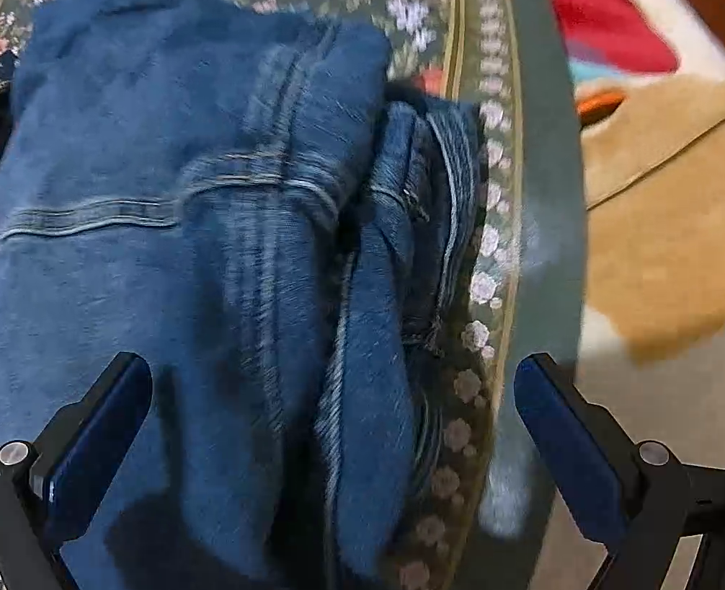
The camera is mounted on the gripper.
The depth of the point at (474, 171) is 6.4 inches.
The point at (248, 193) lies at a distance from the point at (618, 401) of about 5.3 inches.
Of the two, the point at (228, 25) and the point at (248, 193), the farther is the point at (228, 25).
